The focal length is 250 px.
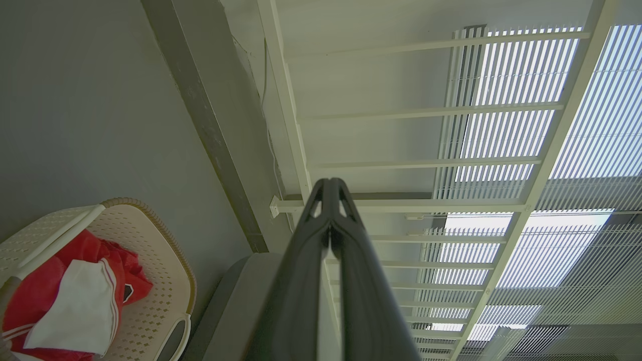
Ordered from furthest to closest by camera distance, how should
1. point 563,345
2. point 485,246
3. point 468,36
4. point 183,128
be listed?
point 563,345, point 485,246, point 468,36, point 183,128

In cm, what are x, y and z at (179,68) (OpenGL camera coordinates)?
(-33.0, 24.5, -56.7)

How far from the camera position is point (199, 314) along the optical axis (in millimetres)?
622

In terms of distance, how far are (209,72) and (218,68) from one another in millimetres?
51

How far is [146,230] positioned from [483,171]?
1051mm

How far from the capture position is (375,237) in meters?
1.053

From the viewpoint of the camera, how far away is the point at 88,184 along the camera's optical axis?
0.393 meters

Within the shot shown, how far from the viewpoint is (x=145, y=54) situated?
50.6 cm

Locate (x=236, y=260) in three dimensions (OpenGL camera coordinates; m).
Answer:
(-0.283, -0.300, -0.830)

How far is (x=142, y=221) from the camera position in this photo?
0.367m

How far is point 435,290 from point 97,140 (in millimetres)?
1390

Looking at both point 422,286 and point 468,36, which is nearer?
point 468,36

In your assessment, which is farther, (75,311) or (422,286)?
(422,286)

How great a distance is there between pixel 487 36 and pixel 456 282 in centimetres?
104.2

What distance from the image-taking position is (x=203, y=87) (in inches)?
23.23

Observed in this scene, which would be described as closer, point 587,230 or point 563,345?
point 587,230

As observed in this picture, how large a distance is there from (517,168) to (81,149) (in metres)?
1.231

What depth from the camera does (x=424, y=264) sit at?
1077mm

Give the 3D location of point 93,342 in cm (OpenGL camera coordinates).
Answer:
(-31.6, -23.9, -31.9)

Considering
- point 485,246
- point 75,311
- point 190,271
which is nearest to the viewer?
point 75,311

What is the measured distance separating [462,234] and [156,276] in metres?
1.077

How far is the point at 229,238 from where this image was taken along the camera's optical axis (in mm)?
800

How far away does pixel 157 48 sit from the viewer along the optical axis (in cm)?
53.8
